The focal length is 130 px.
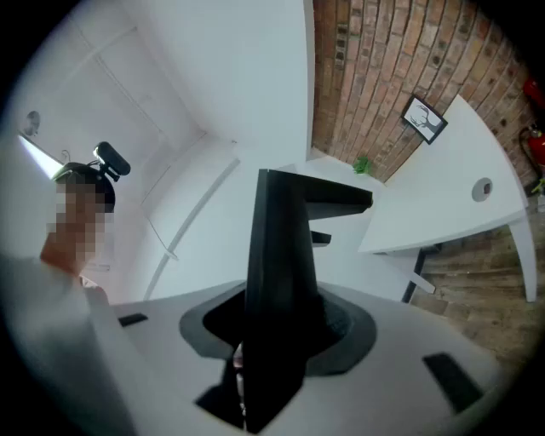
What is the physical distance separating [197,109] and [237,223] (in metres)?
1.439

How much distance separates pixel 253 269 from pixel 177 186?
1745mm

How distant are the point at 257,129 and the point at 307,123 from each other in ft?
1.615

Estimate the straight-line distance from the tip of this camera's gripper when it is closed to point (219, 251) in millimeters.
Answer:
1068

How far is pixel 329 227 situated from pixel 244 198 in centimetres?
76.6

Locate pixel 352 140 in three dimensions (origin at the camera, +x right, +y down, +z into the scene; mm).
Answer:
(522, -518, 735)

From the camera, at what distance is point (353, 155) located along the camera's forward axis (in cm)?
82.8

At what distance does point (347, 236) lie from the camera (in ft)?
2.581

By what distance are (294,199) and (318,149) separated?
3.682 ft

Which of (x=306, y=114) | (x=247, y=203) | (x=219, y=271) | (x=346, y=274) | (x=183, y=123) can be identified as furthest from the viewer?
(x=183, y=123)

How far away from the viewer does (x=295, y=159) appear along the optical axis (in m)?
1.069

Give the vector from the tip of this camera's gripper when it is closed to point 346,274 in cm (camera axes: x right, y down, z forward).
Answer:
(44.3, 31.4, 60.7)

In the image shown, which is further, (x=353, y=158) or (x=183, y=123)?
(x=183, y=123)

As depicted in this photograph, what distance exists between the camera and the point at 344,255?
0.751 meters

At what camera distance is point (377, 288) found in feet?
2.092

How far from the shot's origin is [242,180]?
124.1 cm

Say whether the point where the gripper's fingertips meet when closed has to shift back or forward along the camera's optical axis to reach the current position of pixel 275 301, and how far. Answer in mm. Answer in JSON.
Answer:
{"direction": "back", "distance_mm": 35}

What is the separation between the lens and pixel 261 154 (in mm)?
1151

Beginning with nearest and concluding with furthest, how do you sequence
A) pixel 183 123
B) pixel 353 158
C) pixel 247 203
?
1. pixel 353 158
2. pixel 247 203
3. pixel 183 123

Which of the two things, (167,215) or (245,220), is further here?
(167,215)

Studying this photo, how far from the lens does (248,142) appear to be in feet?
4.070

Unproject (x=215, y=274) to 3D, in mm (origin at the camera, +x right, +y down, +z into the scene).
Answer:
(-516, 488, 964)

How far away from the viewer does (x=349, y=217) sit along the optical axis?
82.1 cm

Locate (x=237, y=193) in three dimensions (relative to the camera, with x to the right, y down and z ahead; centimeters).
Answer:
(-38.0, -21.7, 119.6)

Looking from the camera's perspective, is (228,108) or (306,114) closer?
(306,114)

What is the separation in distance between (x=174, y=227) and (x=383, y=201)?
72.11 inches

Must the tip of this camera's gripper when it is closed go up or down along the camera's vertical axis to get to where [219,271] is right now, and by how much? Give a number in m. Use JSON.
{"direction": "down", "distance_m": 0.402}
